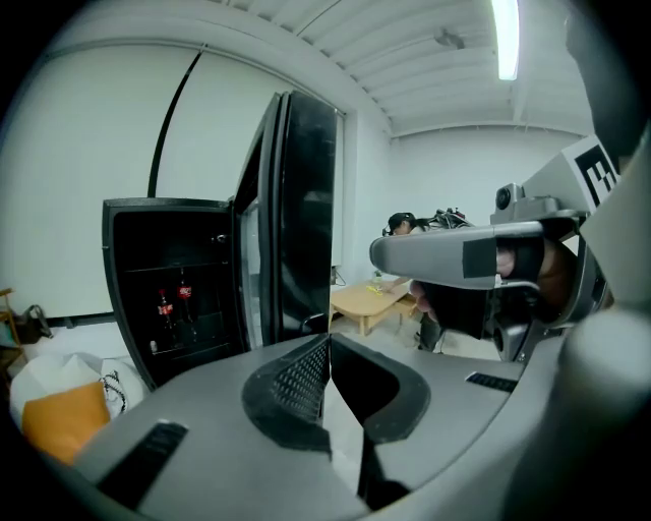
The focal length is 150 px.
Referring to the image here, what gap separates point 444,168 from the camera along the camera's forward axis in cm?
178.6

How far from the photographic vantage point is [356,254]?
5.732 ft

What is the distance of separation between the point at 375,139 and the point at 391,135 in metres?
0.575

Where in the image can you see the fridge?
(174,296)

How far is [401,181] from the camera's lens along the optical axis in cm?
218.9

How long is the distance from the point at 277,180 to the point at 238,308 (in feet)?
1.359

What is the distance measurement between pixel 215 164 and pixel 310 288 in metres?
1.269

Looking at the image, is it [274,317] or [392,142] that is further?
[392,142]

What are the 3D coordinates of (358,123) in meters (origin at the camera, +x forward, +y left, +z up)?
(1.522, -0.389, 1.691)

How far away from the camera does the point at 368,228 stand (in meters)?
1.870

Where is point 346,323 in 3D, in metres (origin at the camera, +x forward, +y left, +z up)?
(1.551, -0.202, -0.675)

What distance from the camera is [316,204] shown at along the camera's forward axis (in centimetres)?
10.1

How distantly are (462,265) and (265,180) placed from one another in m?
0.127

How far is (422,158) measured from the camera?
1.940m

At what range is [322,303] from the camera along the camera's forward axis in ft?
0.361

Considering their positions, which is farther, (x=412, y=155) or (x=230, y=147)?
(x=412, y=155)

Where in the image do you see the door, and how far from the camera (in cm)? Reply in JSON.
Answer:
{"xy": [301, 225], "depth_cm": 10.0}

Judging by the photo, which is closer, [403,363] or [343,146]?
[403,363]

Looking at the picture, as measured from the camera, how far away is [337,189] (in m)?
1.636
